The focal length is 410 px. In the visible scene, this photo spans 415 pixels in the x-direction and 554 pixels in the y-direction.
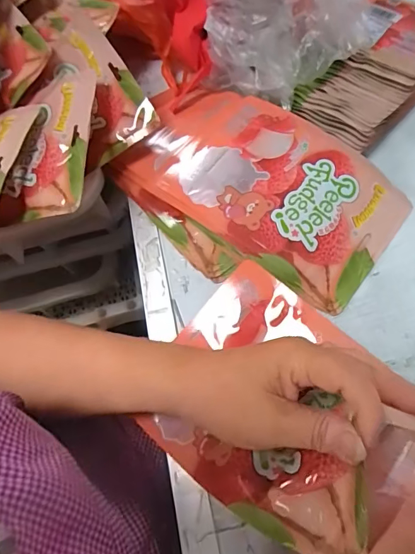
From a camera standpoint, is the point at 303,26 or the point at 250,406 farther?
the point at 303,26

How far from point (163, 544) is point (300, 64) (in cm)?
44.4

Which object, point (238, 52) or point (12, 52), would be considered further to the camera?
point (12, 52)

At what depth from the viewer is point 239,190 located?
406 mm

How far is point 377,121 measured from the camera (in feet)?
1.32

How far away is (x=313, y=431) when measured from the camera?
233mm

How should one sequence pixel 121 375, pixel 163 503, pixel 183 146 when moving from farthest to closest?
pixel 183 146 → pixel 163 503 → pixel 121 375

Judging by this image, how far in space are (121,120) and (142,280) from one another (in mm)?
167

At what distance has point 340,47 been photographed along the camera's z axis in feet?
1.41

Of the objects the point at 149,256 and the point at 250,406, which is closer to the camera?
the point at 250,406

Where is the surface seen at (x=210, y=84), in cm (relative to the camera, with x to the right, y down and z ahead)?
(0.4, -23.1, 47.7)

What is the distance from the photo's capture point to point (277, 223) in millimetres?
387

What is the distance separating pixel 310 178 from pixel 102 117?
224mm

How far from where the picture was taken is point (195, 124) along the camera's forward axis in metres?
0.47

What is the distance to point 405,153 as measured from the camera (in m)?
0.42

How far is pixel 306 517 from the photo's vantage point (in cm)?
22.9

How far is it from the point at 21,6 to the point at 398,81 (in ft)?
1.48

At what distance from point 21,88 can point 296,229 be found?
1.059 ft

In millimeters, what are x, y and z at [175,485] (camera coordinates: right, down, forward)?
(-21, 151, 334)

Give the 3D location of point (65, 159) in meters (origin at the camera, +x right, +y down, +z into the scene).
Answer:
(-0.129, -0.111, 0.397)

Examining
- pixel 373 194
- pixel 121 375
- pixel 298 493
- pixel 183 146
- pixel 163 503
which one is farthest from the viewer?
pixel 183 146

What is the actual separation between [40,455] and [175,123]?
0.36 m

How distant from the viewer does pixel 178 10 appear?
485 mm
